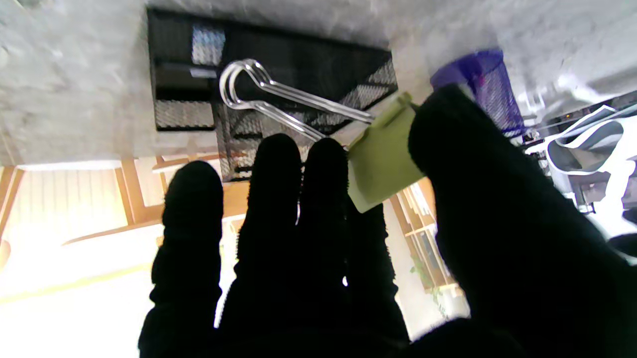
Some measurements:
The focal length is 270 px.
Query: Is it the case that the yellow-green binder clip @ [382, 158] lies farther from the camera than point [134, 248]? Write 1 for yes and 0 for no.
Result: 0
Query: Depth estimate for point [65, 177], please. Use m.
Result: Roughly 0.386 meters
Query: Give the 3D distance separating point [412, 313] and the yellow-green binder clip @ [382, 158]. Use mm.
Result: Roughly 487 millimeters
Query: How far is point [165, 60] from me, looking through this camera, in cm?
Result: Roughly 18.3 centimeters
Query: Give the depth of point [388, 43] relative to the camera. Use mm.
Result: Roughly 251 millimeters
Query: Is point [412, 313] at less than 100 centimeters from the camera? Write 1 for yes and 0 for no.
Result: 1
